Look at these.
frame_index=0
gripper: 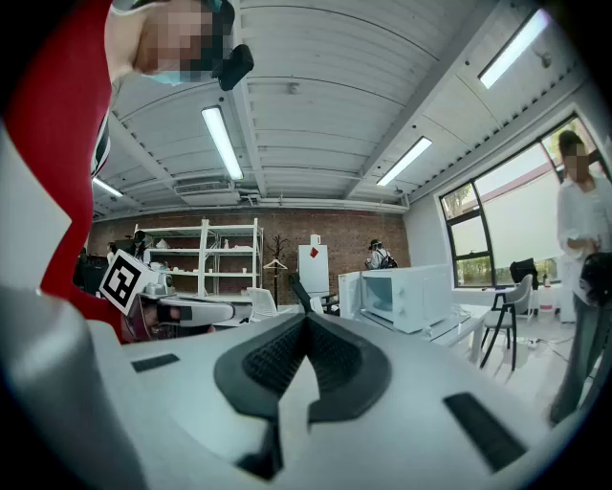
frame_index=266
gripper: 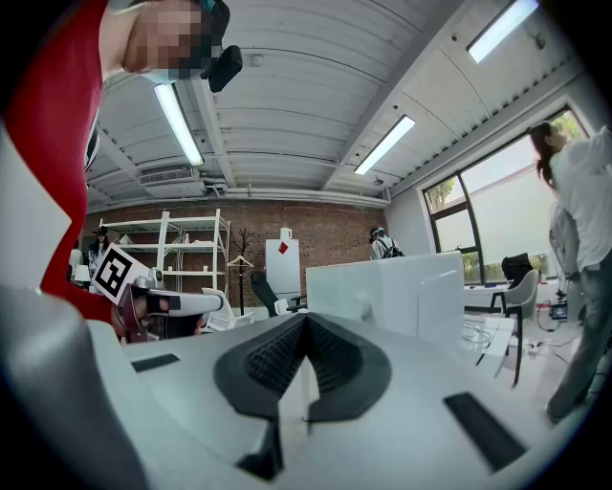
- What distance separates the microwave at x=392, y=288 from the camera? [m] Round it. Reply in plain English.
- 0.2 m from the camera.
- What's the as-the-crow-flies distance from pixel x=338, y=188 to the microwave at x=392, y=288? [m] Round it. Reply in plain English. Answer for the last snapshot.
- The distance is about 3.5 m.
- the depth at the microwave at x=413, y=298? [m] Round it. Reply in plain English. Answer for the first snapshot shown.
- The microwave at x=413, y=298 sits about 0.4 m away.
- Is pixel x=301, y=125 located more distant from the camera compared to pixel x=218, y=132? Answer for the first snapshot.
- yes
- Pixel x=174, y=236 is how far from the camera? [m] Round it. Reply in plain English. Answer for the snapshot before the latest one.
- About 2.8 m.
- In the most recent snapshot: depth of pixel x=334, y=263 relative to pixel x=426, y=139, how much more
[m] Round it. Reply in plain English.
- About 1.3 m further away.
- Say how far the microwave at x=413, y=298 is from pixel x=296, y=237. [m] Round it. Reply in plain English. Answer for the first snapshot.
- Around 2.8 m.
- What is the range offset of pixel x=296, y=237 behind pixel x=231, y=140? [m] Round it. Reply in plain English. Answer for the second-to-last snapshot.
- My estimate is 1.5 m.
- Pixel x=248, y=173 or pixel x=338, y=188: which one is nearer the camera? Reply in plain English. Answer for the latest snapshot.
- Pixel x=248, y=173, by the look of it.
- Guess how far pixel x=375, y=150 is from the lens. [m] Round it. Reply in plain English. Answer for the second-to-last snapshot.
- Close to 2.0 m.
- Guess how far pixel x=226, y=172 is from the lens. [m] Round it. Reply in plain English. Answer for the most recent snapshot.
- That's 2.2 m.
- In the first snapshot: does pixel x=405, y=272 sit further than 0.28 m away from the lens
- yes
